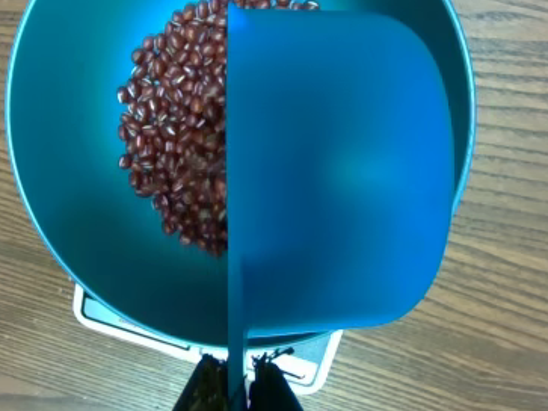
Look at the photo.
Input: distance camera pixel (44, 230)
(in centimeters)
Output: 18.2 centimeters
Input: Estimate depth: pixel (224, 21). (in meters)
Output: 0.216 meters
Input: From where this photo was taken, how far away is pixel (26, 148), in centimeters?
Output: 18.2 centimeters
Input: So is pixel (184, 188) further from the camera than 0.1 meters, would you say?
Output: Yes
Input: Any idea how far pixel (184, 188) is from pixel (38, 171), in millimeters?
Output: 63 millimeters
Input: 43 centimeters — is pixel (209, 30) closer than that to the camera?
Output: Yes
